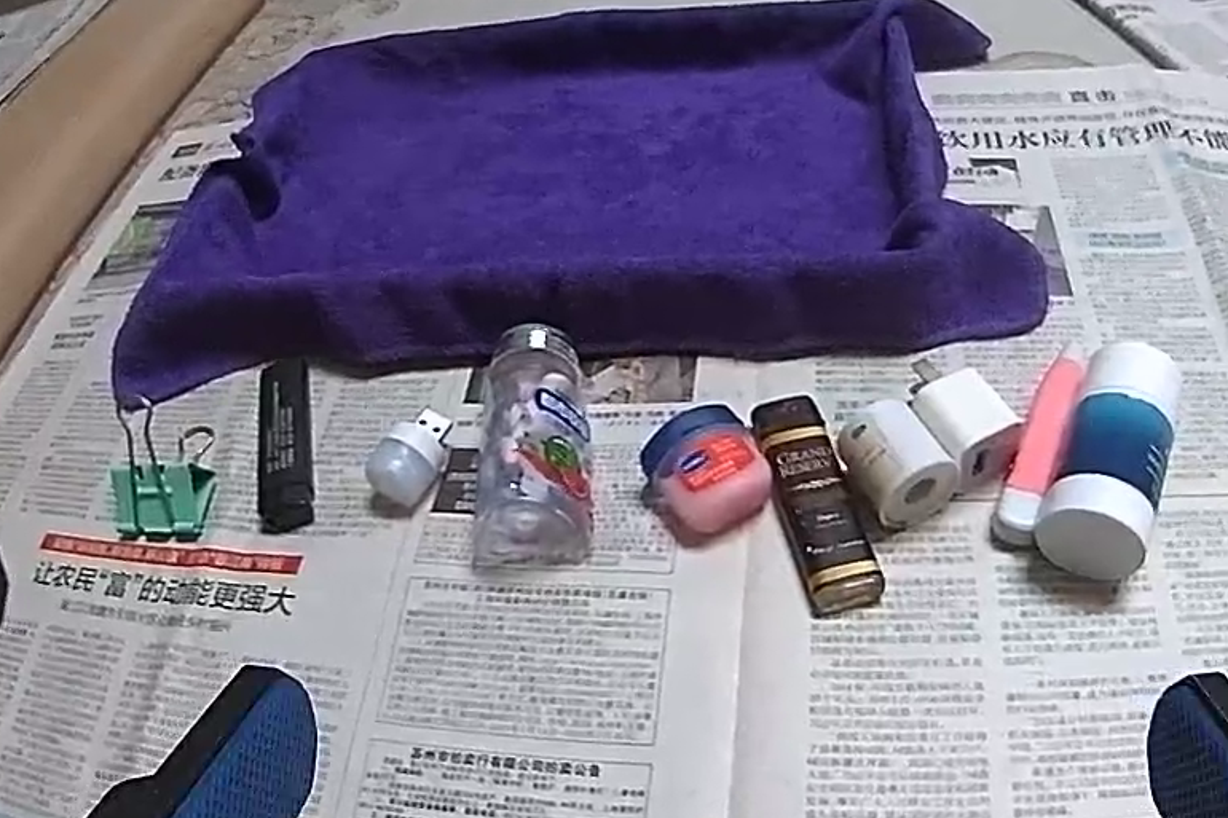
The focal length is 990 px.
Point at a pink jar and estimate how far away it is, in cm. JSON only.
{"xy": [705, 480], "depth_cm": 30.7}
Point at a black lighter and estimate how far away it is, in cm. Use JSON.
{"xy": [283, 444], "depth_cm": 34.1}
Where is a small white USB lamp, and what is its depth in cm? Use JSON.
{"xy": [402, 452], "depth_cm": 32.2}
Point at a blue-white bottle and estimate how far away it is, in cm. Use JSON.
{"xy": [1104, 460], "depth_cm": 28.4}
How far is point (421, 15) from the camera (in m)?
0.602
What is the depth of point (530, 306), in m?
0.357
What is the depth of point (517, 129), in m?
0.476
